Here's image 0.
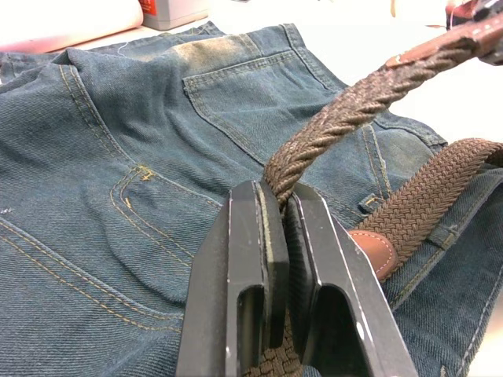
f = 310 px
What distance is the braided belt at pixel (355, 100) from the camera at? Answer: From the viewpoint of this photo, the braided belt at pixel (355, 100) is 81mm away.
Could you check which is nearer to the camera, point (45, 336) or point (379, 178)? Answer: For point (45, 336) versus point (379, 178), closer to the camera is point (45, 336).
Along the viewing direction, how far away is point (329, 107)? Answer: The range from the camera to point (329, 107) is 84mm.
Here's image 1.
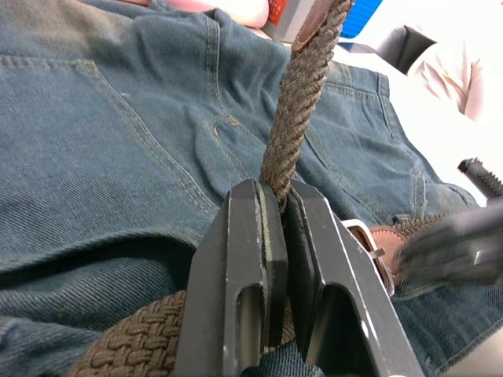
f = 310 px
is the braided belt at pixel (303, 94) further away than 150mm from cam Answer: No
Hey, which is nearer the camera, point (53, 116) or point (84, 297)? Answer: Comparing point (53, 116) with point (84, 297), the nearer to the camera is point (84, 297).
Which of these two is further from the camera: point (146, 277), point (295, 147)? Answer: Ranking point (146, 277) and point (295, 147) by depth, the farther comes out as point (146, 277).
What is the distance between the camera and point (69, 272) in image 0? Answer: Measured from the camera, point (69, 272) in image 0 is 161mm away.
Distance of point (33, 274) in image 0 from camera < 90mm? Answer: No
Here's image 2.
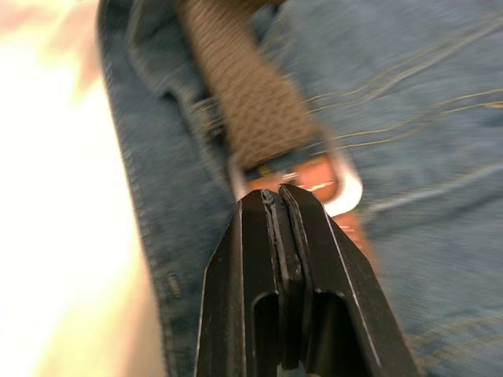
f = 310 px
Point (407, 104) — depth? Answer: The distance from the camera to point (407, 104) is 159mm.
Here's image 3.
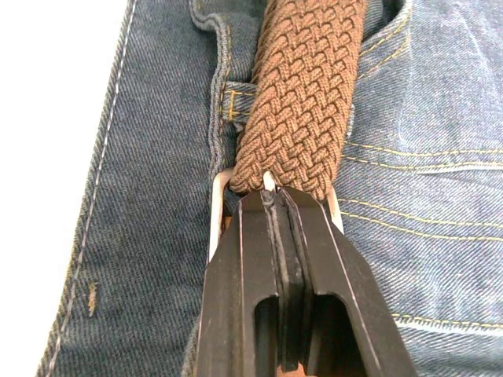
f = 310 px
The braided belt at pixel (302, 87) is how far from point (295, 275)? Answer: Straight-line distance, point (295, 275) to the braided belt at pixel (302, 87): 58mm.
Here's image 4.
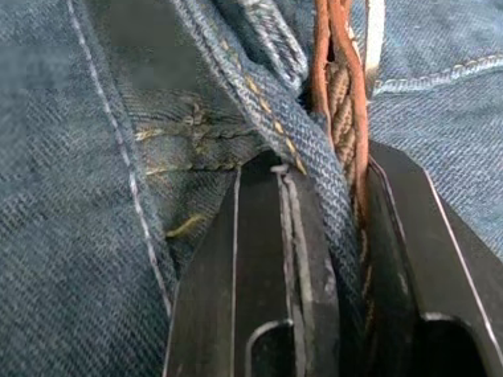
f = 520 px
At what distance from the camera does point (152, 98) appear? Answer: From the viewpoint of this photo, point (152, 98) is 104mm away.
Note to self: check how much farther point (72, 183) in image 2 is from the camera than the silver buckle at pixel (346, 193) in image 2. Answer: Subtracting the depth of the silver buckle at pixel (346, 193) in image 2 from that of point (72, 183) in image 2 gives 28mm.
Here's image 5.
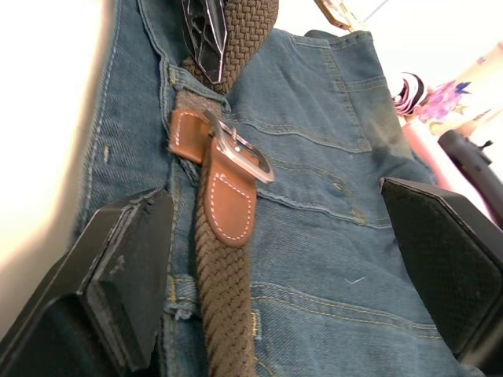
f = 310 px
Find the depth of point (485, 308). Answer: Point (485, 308) has a depth from the camera of 60mm.
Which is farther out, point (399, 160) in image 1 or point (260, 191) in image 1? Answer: From the camera's viewpoint, the farther of point (399, 160) in image 1 and point (260, 191) in image 1 is point (399, 160) in image 1.
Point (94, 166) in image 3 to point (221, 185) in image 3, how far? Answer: A straight line from point (94, 166) in image 3 to point (221, 185) in image 3 would be 42mm long.
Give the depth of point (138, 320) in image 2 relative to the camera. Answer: Point (138, 320) in image 2 is at a depth of 110mm.
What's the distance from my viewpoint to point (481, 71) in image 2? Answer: Point (481, 71) in image 2 lies at roughly 178mm from the camera.
